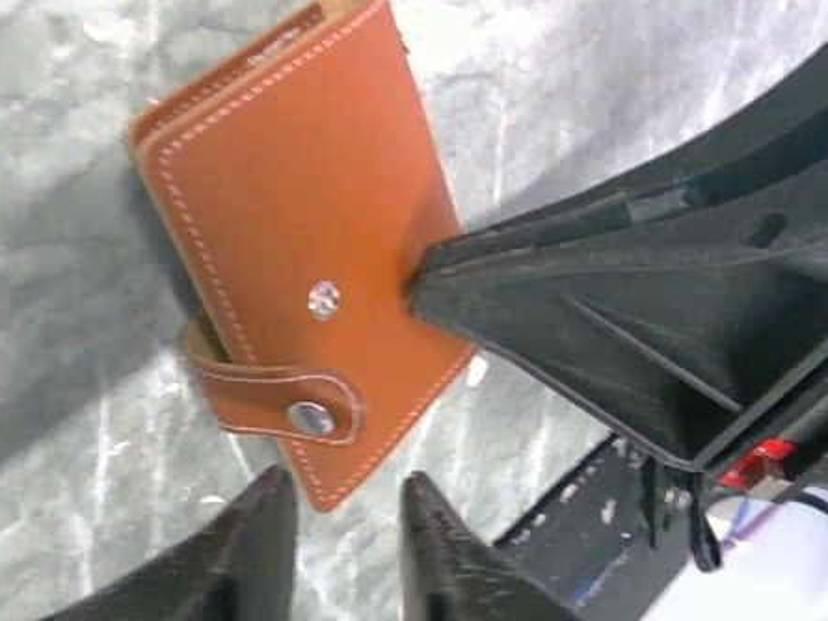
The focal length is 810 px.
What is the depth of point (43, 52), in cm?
14.4
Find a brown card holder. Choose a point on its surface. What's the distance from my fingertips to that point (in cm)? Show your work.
Where the fingertips would meet: pixel (346, 482), depth ~ 14.9 cm
Brown card holder: pixel (285, 151), depth ~ 16.5 cm
Ahead = object depth - fingertip depth = 16.5 - 14.9 = 1.6 cm
Right of the fingertips ~ -1.3 cm
Down from the fingertips ~ -6.6 cm
Distance = sqrt(ahead**2 + right**2 + down**2) = sqrt(1.6**2 + (-1.3)**2 + (-6.6)**2) = 6.9 cm
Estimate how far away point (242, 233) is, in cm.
16.2
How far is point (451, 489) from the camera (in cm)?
27.2
